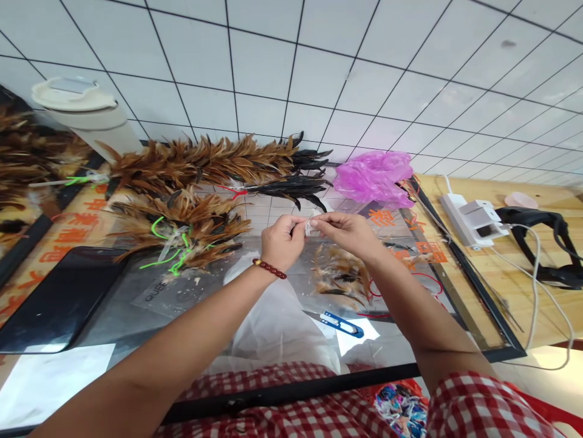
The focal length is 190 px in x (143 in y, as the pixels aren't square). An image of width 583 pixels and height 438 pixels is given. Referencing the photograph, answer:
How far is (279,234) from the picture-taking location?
279 millimetres

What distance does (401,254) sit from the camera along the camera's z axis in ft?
1.30

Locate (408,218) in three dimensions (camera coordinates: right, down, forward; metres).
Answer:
(0.319, -0.001, 0.500)

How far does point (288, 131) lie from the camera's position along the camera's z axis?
45.6cm

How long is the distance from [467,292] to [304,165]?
0.51 metres

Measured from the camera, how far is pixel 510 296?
399 mm

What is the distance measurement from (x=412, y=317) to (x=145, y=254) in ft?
1.37

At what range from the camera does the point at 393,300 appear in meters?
0.27

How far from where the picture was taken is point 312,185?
41.7cm

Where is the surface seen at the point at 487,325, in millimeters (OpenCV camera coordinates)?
(372, 268, 334)

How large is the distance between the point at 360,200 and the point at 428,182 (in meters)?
0.37

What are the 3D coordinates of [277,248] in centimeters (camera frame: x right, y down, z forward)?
(-1.9, 5.7, 27.9)

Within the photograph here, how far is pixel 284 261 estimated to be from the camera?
11.14 inches

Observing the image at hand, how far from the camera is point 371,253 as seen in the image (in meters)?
0.25

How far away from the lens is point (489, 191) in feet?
2.14
